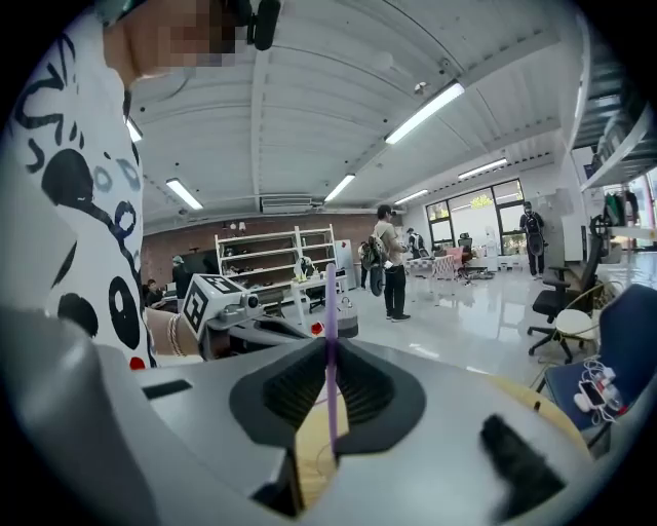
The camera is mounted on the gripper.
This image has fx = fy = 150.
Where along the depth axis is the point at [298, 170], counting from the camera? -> 2.90 m
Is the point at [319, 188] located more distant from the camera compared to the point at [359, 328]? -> Yes
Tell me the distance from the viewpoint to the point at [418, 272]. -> 2.63 m
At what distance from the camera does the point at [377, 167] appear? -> 3.17 m
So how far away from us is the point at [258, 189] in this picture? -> 2.99 m
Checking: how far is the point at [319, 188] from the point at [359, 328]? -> 3.51 m
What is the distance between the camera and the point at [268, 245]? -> 4.23 m
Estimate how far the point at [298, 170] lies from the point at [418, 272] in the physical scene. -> 3.13 m
